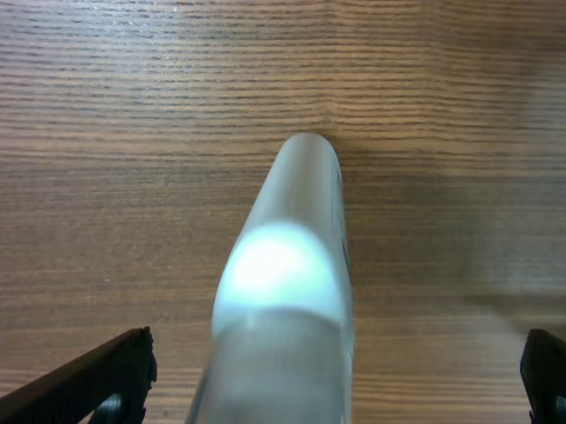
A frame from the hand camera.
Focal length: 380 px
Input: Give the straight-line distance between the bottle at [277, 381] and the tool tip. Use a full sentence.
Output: The bottle at [277, 381] is located 32 mm from the end effector's fingertips.
